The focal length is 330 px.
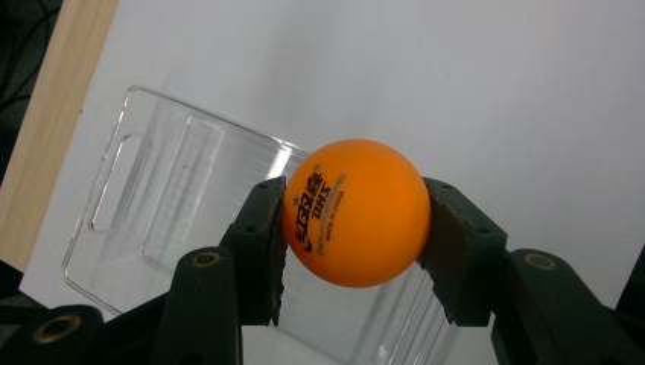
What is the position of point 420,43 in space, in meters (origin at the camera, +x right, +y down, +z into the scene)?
(0.082, -0.117, 0.276)

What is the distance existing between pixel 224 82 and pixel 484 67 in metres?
0.231

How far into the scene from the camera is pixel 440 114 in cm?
27.0

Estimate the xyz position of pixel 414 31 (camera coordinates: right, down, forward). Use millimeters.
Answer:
(77, -128, 277)

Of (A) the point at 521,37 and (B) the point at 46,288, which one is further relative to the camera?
(B) the point at 46,288

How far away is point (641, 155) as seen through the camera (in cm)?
23.8

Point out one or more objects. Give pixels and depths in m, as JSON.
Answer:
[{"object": "orange ball", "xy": [355, 212], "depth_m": 0.070}]

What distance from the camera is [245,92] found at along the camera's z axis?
1.021 feet

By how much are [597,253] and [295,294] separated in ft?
0.780

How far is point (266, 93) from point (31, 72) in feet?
4.947

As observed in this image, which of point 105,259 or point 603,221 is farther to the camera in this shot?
point 105,259

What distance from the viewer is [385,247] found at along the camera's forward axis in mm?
71

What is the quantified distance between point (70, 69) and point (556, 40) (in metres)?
0.488

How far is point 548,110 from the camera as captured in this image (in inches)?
9.94

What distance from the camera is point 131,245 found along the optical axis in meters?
0.337

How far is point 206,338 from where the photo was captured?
0.049 metres

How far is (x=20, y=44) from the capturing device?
4.253ft

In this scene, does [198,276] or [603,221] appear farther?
[603,221]
